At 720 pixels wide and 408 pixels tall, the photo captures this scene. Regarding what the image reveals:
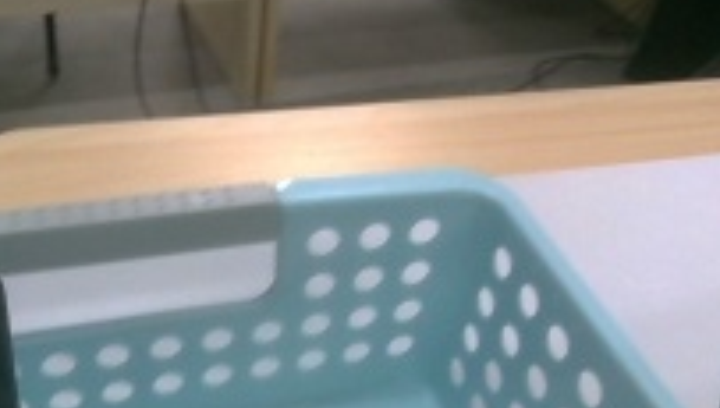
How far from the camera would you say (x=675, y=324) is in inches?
12.30

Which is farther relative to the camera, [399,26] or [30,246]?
[399,26]

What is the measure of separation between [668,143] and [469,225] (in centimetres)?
28.4

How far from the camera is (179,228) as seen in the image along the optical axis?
0.642 feet

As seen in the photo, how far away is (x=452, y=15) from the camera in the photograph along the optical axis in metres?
2.071

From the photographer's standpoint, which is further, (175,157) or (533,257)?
(175,157)

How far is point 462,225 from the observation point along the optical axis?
22.5 cm

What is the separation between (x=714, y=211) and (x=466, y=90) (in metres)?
1.431

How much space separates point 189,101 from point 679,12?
3.189 feet

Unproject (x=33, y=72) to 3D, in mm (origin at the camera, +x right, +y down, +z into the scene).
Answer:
(-681, -273, 1569)

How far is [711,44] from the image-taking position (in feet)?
5.131

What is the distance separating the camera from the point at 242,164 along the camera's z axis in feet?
1.265

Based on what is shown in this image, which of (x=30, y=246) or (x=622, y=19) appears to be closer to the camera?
(x=30, y=246)

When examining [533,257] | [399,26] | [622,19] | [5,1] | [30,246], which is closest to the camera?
[30,246]

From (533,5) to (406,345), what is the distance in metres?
2.078

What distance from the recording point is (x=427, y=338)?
252 millimetres

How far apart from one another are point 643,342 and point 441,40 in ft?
5.642

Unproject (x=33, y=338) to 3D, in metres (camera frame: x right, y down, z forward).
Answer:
(-0.088, 0.036, 0.198)

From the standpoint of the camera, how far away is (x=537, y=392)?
0.673 feet

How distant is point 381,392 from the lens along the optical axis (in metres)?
0.255

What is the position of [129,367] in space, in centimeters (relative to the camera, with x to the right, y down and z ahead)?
(-6.6, 4.7, 21.4)

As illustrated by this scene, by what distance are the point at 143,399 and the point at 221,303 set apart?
0.041 meters

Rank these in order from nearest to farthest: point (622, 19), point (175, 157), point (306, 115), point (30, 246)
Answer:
point (30, 246), point (175, 157), point (306, 115), point (622, 19)
